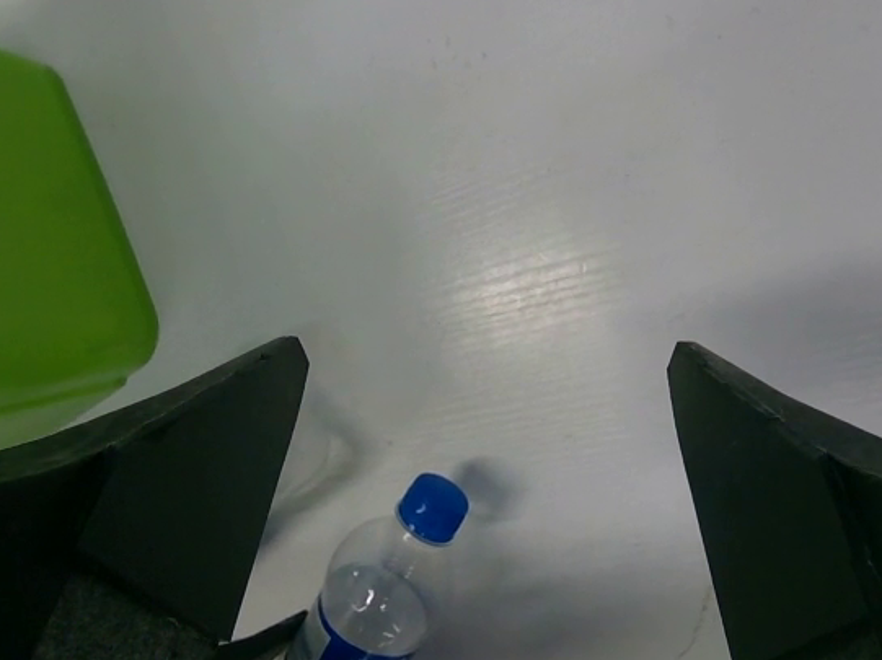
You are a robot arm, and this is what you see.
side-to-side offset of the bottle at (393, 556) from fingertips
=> 0.052m to the left
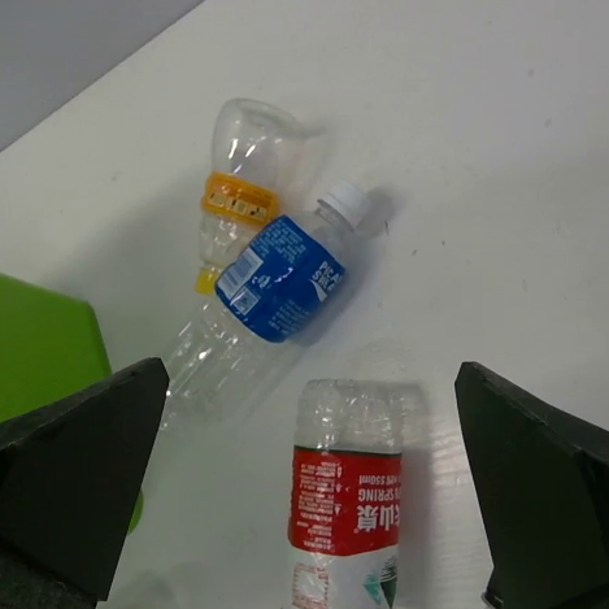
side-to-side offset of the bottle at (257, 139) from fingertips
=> 0.050m to the left
